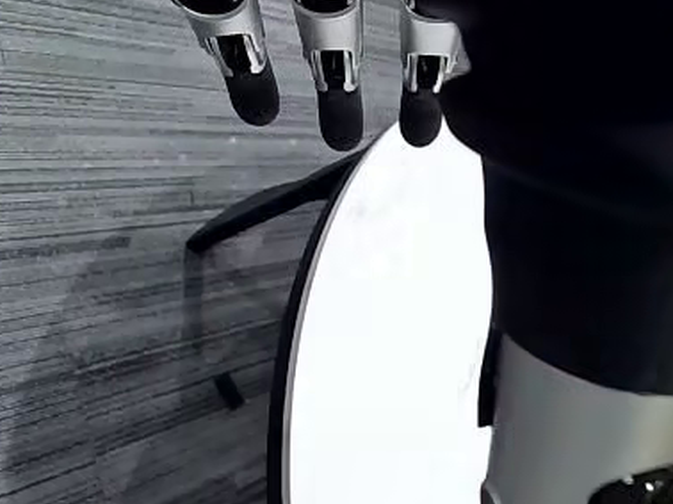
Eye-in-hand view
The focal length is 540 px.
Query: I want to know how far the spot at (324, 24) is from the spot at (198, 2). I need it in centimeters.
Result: 4.2 centimeters.
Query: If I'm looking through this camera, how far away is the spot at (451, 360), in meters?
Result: 0.386 meters.
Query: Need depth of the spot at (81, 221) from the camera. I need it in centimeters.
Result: 68.3 centimeters.
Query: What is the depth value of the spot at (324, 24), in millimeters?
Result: 167 millimeters.
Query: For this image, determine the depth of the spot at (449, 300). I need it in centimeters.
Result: 39.6 centimeters.
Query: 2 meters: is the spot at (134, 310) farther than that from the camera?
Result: Nope.
